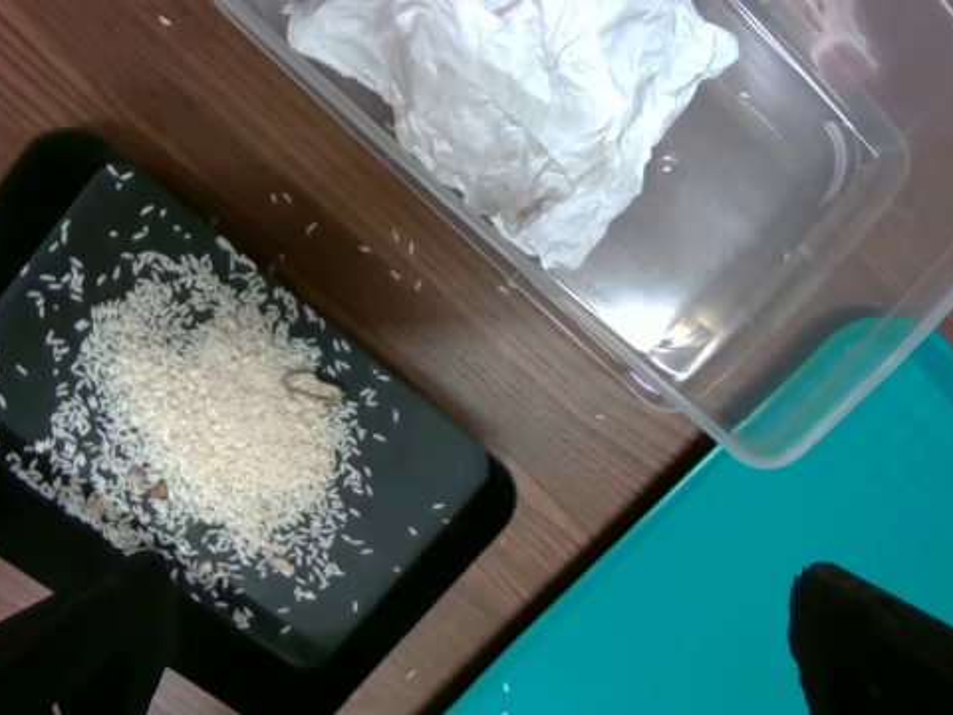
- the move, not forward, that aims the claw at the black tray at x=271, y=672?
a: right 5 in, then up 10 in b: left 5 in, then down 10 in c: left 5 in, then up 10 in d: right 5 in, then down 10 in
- b
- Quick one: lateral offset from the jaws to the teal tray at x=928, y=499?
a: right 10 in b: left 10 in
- a
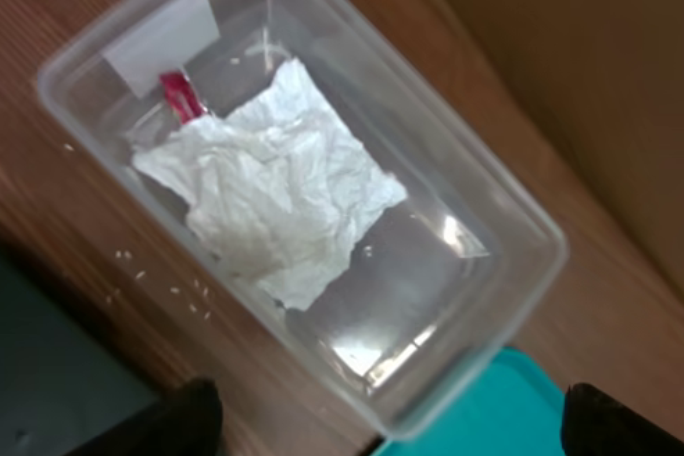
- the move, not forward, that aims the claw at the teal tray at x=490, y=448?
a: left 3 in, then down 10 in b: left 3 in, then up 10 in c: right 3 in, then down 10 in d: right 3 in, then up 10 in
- c
